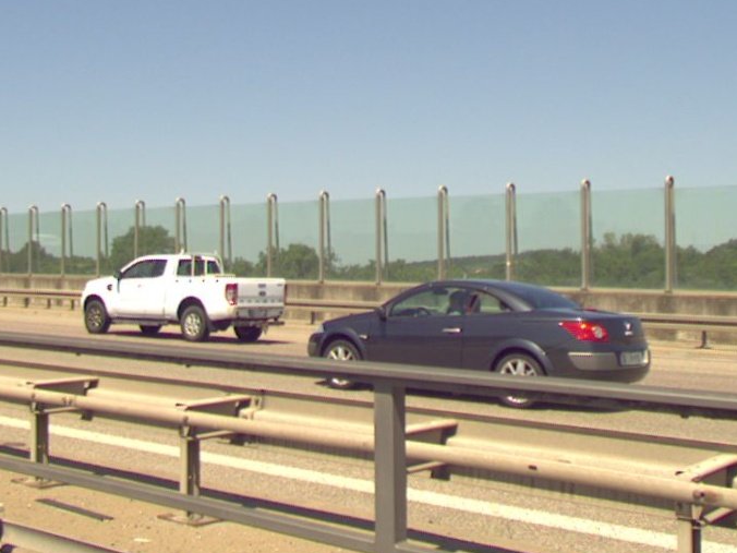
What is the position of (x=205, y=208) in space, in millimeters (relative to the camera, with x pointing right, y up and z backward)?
(-5050, 2022, -33093)

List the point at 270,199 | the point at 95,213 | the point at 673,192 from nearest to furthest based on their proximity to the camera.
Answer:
the point at 673,192 → the point at 270,199 → the point at 95,213

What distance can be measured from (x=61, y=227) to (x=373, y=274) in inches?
552

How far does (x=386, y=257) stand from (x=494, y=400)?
1735 centimetres

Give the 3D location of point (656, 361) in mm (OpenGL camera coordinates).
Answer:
(2847, -810, -11123)

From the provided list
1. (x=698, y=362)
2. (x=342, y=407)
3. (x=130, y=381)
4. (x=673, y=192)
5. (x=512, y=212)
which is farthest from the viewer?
(x=512, y=212)

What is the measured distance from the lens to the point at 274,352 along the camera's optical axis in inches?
796

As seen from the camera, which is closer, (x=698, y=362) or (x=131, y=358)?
(x=698, y=362)

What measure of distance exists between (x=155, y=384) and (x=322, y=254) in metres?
17.0

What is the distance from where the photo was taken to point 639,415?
11.8 meters

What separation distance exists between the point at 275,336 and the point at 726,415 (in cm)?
1043

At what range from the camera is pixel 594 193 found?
83.2ft

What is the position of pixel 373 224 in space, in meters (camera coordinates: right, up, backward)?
(0.09, 1.38, -29.23)

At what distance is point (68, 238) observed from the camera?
125ft

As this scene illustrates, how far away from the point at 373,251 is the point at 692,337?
18583mm

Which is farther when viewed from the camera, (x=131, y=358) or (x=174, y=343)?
(x=174, y=343)

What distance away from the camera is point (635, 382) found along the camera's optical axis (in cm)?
1135

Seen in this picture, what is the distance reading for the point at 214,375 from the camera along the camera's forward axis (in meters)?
15.1

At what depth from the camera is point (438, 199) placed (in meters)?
27.9

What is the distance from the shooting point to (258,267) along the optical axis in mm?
22601

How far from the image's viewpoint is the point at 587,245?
25539 millimetres

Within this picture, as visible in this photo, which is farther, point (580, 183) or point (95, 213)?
point (95, 213)

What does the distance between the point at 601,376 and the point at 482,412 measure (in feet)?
4.14
